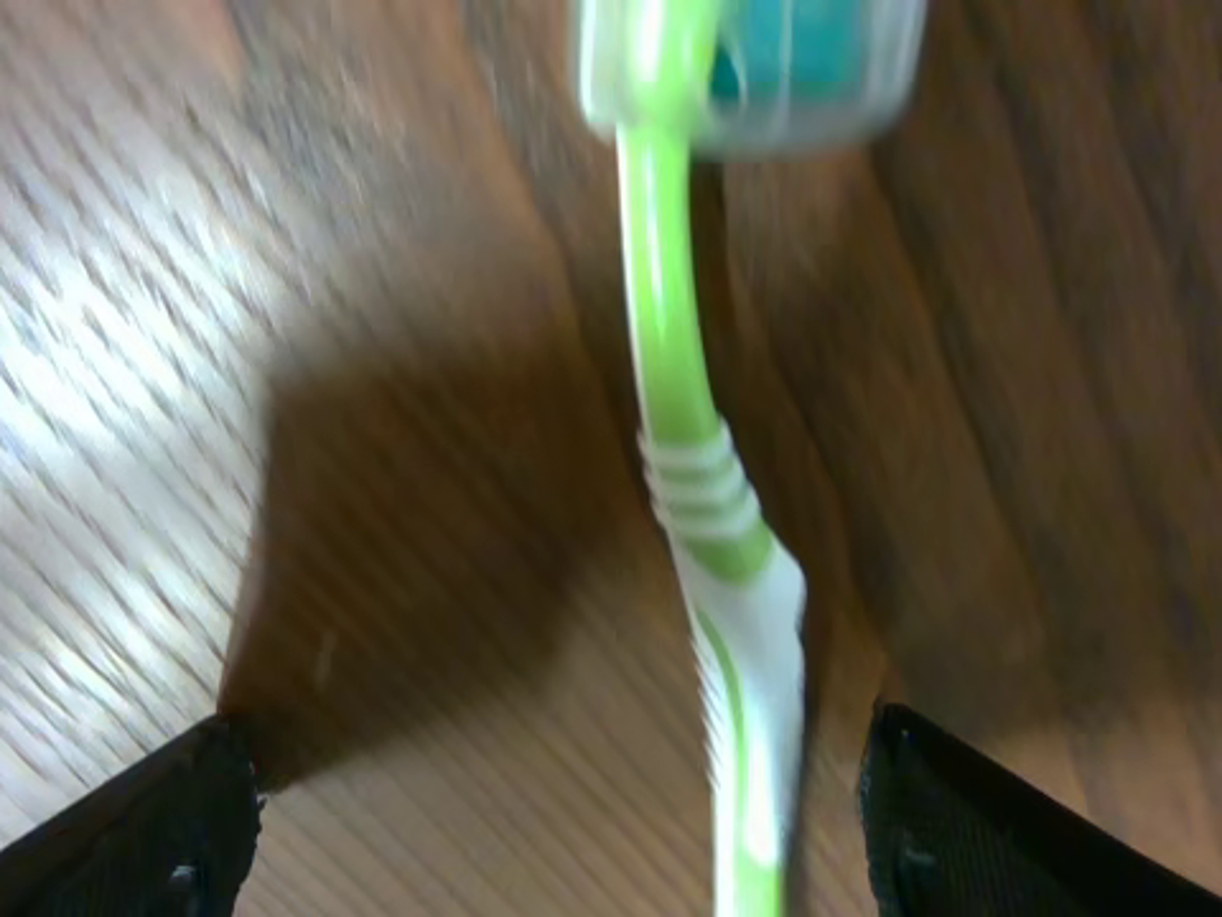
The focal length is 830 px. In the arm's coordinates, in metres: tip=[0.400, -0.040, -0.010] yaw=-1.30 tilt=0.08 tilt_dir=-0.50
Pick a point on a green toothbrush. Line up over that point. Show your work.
Green toothbrush: pixel (724, 75)
Where the gripper would land: (530, 728)
Error right in the picture ≈ 0.016 m
Error up in the picture ≈ 0.071 m
Picture right, in the arm's axes = (cos(yaw), sin(yaw)) = (cos(-1.30), sin(-1.30)) = (0.267, -0.964)
Picture up, in the arm's axes = (-sin(yaw), cos(yaw)) = (0.964, 0.267)
Move = error right × picture right + error up × picture up = 0.016 × (0.267, -0.964) + 0.071 × (0.964, 0.267) = (0.073, 0.004) m
New position = tip + move = (0.400, -0.040) + (0.073, 0.004) = (0.473, -0.036) m
Distance to move = √(0.073² + 0.004²) = 0.073 m
Already lined up (within 0.02 m)? 0.073 ≥ 0.02, so no
